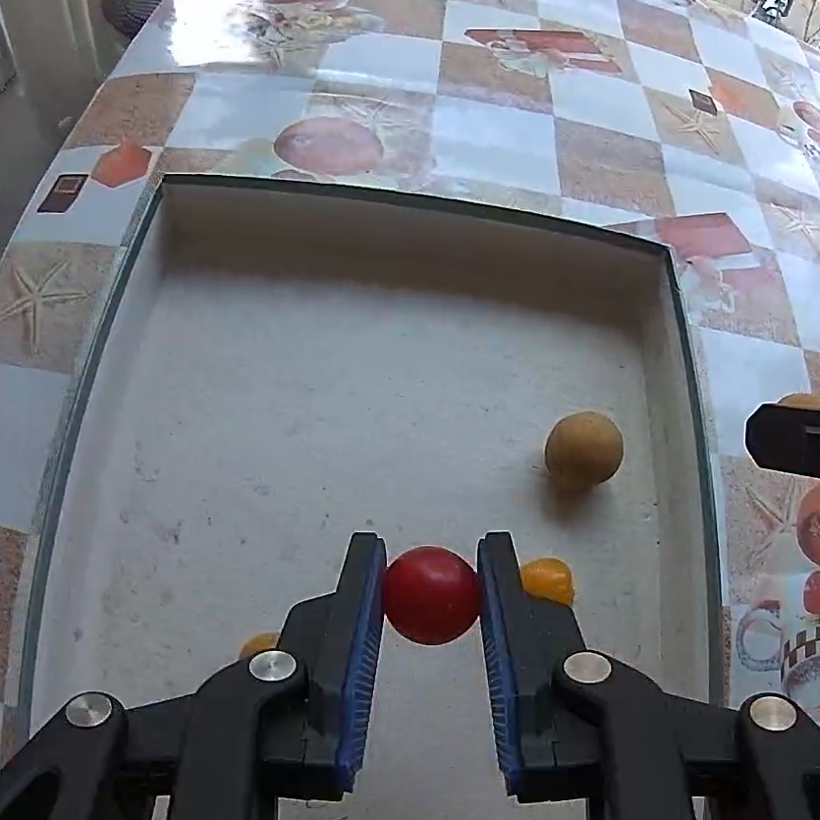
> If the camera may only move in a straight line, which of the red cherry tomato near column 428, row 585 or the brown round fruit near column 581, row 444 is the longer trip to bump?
The brown round fruit.
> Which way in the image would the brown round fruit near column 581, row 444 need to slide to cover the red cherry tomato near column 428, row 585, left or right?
Left.
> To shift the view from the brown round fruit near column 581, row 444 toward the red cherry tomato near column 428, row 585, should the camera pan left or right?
Left.
